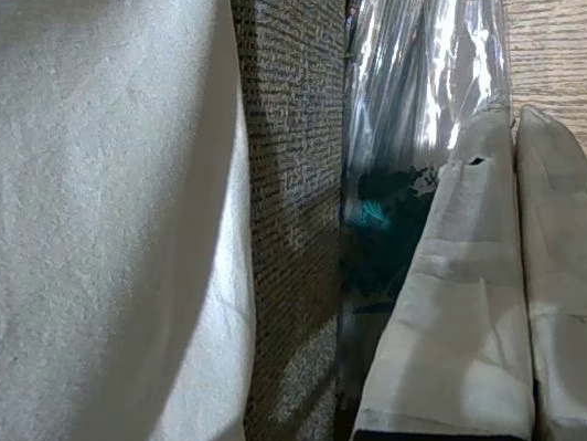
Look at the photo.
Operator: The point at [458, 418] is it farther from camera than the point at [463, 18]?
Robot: no
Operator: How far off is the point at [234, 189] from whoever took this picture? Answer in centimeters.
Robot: 22.1 centimeters
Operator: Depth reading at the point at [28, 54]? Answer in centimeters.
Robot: 13.2 centimeters
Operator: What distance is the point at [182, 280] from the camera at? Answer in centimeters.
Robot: 19.4 centimeters
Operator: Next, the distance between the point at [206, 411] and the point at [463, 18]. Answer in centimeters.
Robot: 35.2 centimeters
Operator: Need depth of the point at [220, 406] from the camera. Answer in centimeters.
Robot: 21.7 centimeters
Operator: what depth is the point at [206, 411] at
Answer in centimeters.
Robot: 21.1 centimeters
